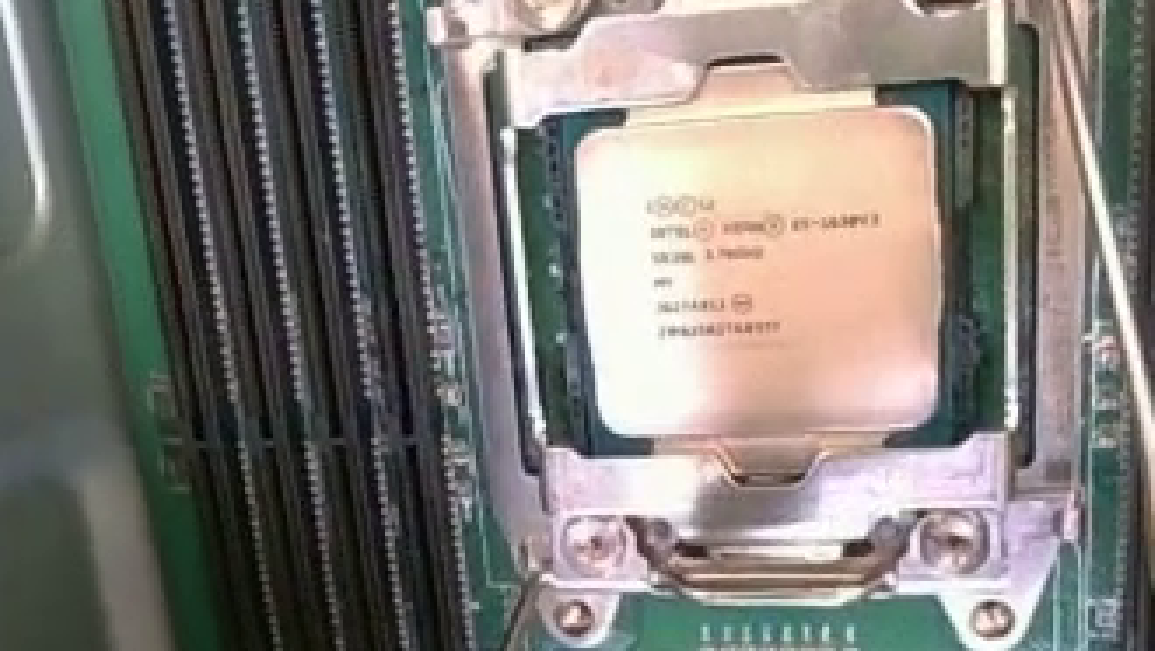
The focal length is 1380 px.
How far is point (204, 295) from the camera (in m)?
0.190
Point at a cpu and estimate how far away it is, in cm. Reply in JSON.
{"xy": [757, 271], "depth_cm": 16.7}
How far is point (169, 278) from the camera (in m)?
0.189
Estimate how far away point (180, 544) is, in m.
0.207
